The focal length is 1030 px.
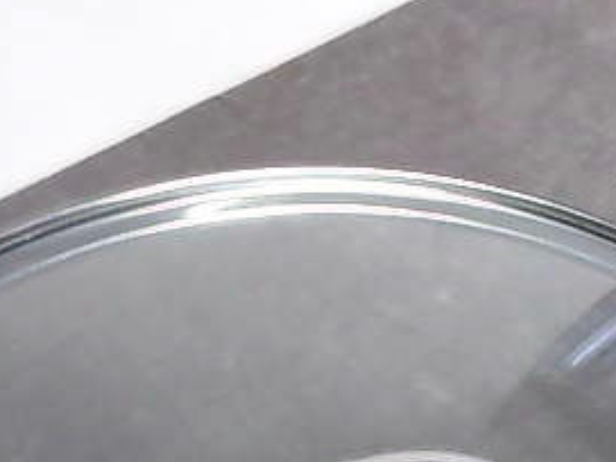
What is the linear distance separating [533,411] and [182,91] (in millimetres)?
673

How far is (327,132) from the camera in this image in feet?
2.758

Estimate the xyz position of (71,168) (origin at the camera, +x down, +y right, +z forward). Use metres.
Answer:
(-0.046, -0.180, 0.827)

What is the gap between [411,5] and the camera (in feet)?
3.177

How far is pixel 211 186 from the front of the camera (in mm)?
213

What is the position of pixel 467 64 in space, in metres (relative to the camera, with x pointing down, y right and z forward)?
(-0.144, 0.138, 0.898)

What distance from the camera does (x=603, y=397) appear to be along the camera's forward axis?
0.720ft

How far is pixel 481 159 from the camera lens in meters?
0.806

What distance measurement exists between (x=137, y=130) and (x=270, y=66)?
13.2 cm

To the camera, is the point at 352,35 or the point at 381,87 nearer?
the point at 381,87

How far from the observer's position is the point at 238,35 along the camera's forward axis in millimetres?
867

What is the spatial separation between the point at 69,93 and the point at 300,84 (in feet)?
0.633

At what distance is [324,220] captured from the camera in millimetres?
219

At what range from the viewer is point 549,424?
0.225 m

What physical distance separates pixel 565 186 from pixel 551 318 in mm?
578
